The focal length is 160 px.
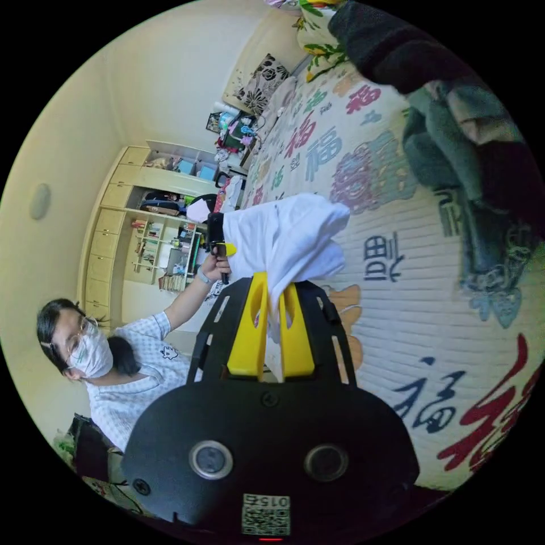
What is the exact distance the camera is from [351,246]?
0.743ft

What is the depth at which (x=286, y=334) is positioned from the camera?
0.074 metres

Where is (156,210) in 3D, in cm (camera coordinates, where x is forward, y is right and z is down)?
(201.3, -186.5, -106.2)

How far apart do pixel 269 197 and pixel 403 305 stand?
1.911 feet

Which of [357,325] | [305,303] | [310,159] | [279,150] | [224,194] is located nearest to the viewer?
[305,303]

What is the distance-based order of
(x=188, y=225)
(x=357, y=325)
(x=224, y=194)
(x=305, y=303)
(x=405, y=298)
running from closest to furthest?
(x=305, y=303) → (x=405, y=298) → (x=357, y=325) → (x=224, y=194) → (x=188, y=225)

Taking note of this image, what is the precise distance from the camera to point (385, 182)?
0.173 meters

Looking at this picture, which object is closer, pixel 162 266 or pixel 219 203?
pixel 219 203

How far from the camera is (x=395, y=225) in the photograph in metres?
0.162

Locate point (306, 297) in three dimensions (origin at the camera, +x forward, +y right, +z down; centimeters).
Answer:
(9.4, 2.0, 1.2)

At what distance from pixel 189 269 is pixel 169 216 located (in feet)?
3.062

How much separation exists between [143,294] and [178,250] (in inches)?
41.82

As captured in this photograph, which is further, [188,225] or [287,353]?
[188,225]

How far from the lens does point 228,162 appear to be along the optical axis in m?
1.734

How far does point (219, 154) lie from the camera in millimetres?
1663

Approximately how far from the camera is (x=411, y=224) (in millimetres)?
142

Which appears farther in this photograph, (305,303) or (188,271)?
(188,271)

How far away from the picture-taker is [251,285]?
0.104 m

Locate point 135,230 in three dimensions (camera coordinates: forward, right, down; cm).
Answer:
(218.8, -252.9, -84.3)

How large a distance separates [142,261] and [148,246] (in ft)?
0.969

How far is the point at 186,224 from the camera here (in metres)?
2.314

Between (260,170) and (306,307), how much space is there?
1016 mm

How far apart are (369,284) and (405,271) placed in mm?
53
